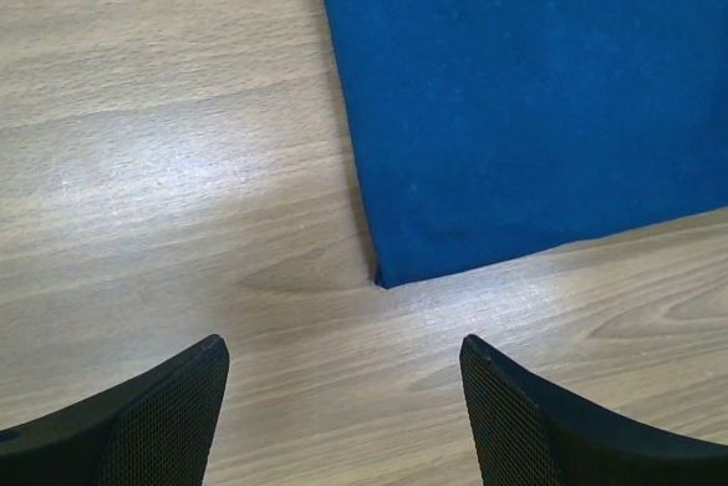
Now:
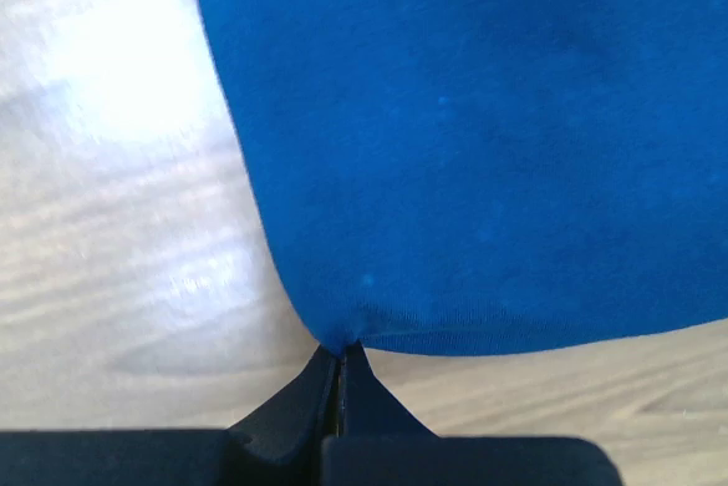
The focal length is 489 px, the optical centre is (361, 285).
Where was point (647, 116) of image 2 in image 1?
[574, 135]
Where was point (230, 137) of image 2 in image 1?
[347, 129]
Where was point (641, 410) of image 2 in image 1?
[590, 335]
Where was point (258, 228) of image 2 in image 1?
[355, 187]
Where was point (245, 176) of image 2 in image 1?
[352, 153]
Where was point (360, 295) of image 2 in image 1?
[416, 233]
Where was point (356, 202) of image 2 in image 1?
[417, 173]
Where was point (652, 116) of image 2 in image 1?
[577, 135]
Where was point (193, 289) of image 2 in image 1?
[308, 226]
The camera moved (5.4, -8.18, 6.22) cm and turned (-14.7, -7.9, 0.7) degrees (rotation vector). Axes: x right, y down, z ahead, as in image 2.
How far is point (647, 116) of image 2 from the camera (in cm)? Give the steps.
Match in image 1: (574, 135)
Lens distortion: small
With the camera's turn undone = (574, 135) rotated by (14.7, 7.9, -0.7) degrees = (693, -42)
Shift in y = -42 − 116 = -158 px
Pixels from centre = -42 − 285 = -327 px
Depth = (focal length × move down − pixels from centre × move ahead) / shift = (489 × (-8.18) − (-327) × 6.22) / (-158) = (-4000.02 − (-2033.94)) / (-158) = -1966.08 / (-158) = 12.4 cm
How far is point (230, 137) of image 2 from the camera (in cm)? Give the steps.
Match in image 1: (347, 129)
Lens distortion: small
With the camera's turn undone = (347, 129) rotated by (14.7, 7.9, -0.7) degrees = (415, -27)
Shift in x = 415 − 230 = 185 px
Pixels from centre = 415 − 361 = 54 px
Depth = (focal length × move right − pixels from centre × move ahead) / shift = (489 × 5.4 − 54 × 6.22) / 185 = (2640.6 − 335.88) / 185 = 2304.72 / 185 = 12.5 cm
